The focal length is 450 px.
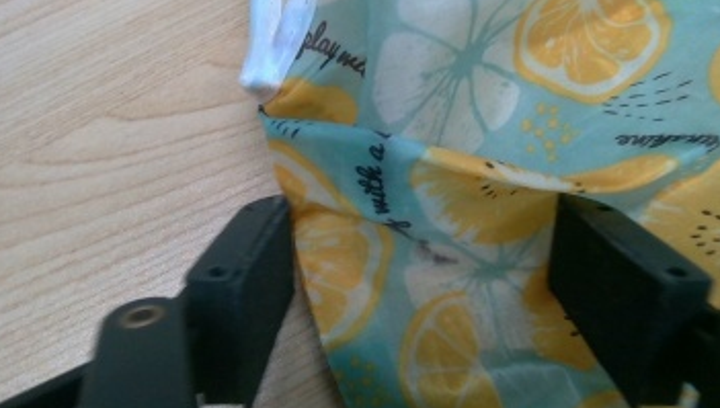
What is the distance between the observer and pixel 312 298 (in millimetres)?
90

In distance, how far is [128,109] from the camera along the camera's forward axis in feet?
0.402

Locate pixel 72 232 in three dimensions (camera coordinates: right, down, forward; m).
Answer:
(-0.073, 0.007, 0.115)

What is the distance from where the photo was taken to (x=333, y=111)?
0.099 meters

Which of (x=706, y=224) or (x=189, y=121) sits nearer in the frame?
(x=706, y=224)

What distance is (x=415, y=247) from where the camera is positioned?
9.2 cm

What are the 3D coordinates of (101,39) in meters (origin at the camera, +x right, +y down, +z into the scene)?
(-0.073, -0.047, 0.128)

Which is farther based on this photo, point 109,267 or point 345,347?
point 109,267

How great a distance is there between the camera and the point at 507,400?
0.084 metres

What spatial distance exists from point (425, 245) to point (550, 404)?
0.039 m

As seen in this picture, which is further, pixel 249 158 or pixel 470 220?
pixel 249 158

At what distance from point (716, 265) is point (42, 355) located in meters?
0.152

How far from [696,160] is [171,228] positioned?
123mm

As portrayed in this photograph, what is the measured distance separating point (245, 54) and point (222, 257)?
0.071 metres

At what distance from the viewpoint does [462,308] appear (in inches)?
3.51

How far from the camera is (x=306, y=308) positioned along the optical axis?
0.302 feet

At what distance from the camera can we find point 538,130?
98 millimetres

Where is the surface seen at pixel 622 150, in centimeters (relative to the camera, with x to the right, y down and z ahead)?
(5.7, -1.2, 9.5)

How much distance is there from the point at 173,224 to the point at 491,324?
0.080 meters

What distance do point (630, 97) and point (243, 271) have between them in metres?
0.091

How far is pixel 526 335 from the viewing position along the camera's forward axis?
0.087 metres
